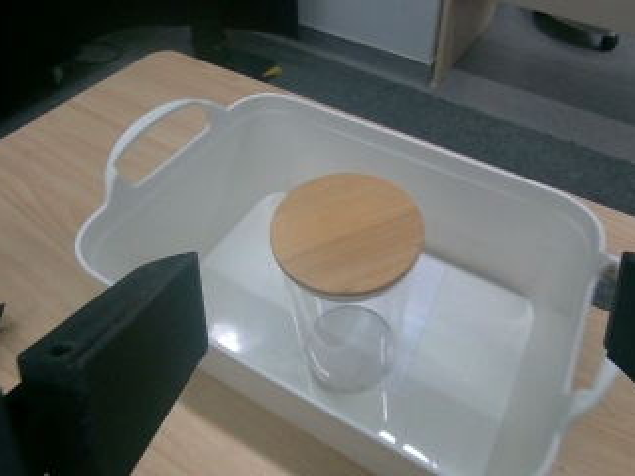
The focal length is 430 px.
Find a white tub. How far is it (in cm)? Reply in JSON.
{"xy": [475, 403], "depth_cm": 27.0}
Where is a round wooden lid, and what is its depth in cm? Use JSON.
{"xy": [346, 227], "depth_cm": 18.8}
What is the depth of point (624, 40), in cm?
178.1
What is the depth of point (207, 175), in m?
0.300
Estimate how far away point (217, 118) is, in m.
0.288
